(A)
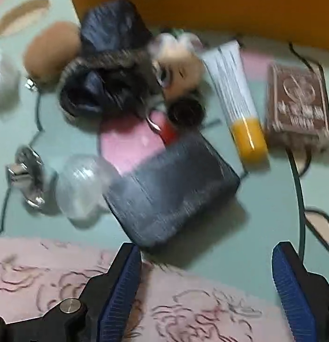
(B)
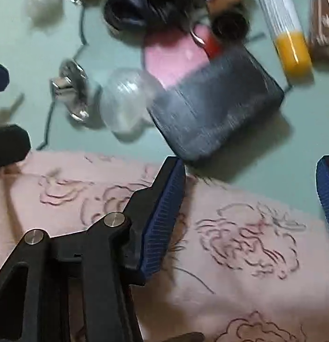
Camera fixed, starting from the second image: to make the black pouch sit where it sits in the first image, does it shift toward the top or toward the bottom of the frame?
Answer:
toward the bottom
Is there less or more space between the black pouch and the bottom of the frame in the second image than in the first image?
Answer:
more
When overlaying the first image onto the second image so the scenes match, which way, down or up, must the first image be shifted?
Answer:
up
